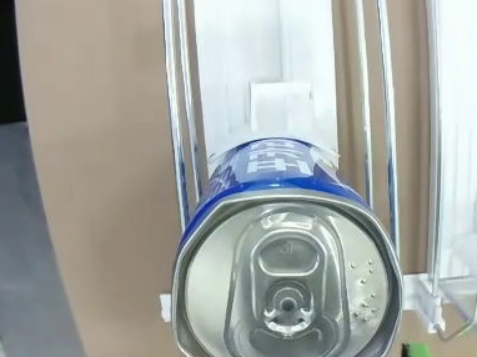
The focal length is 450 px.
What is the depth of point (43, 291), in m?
1.22
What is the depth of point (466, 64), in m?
0.21
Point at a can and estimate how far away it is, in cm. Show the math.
Position in the image: (287, 283)
Endpoints: (185, 234), (399, 314)
Size in the image = sqrt((399 - 185)^2 + (314 - 234)^2) = 228 px
True size ≈ 5.0 cm
Distance = focal length * true size / size in the image = 450 * 5.0 / 228 = 9.9 cm
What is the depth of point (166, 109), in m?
0.21
